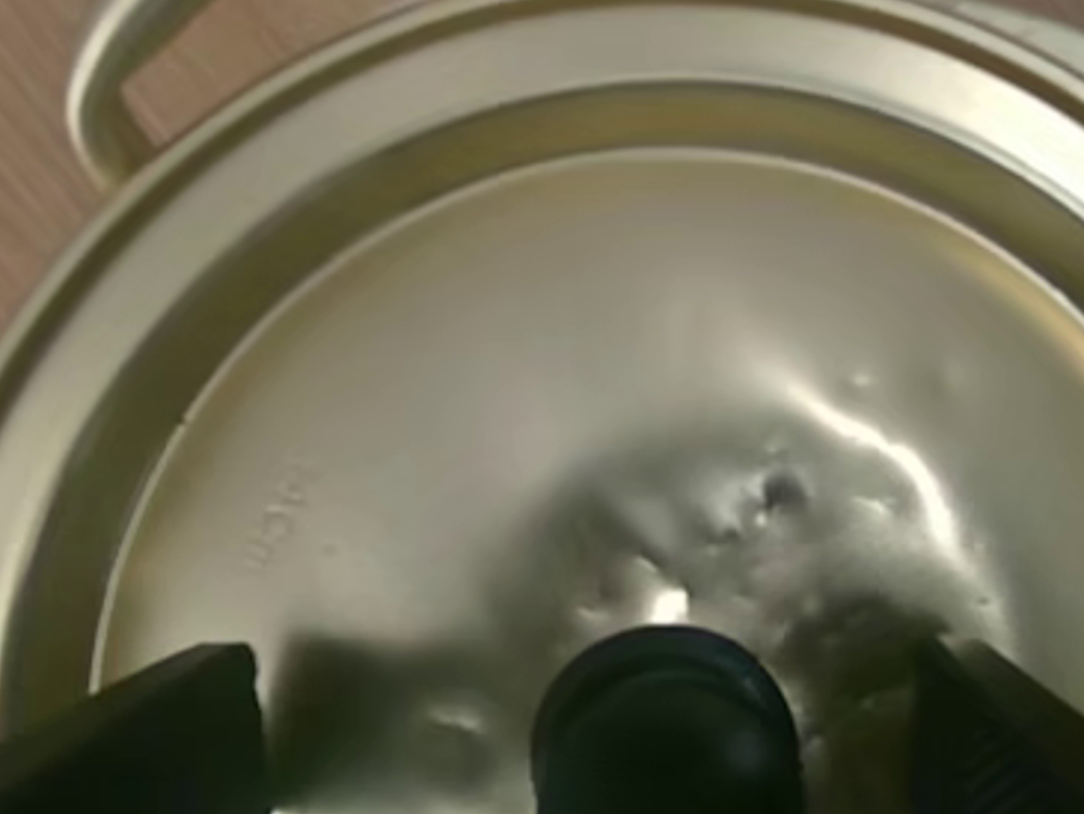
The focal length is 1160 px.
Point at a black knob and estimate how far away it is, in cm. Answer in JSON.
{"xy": [666, 750], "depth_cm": 10.1}
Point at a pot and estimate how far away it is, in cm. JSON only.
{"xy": [758, 310], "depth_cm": 13.2}
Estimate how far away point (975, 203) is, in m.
0.133
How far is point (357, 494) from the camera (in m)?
0.133
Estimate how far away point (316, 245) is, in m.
0.131
